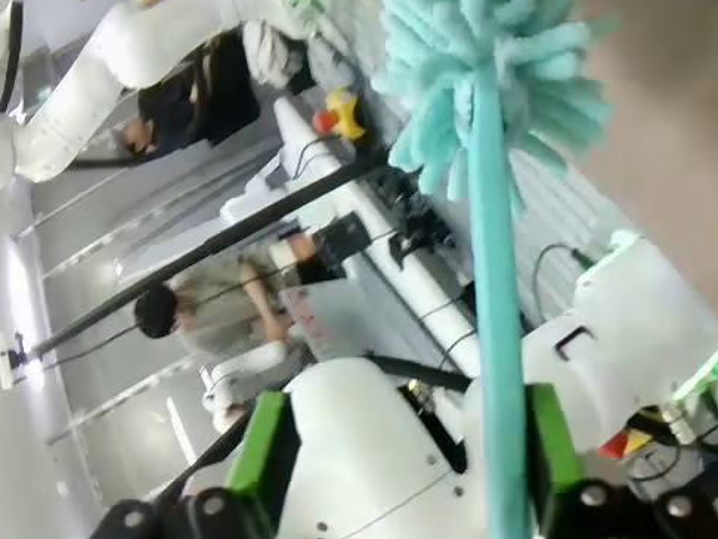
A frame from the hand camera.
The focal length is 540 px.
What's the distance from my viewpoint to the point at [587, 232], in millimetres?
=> 578
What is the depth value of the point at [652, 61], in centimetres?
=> 22.0
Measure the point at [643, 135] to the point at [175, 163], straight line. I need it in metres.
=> 4.193
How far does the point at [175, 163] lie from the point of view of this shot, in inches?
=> 159.0
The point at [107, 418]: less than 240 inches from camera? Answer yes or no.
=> Yes.
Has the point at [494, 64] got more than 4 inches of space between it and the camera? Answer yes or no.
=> Yes.
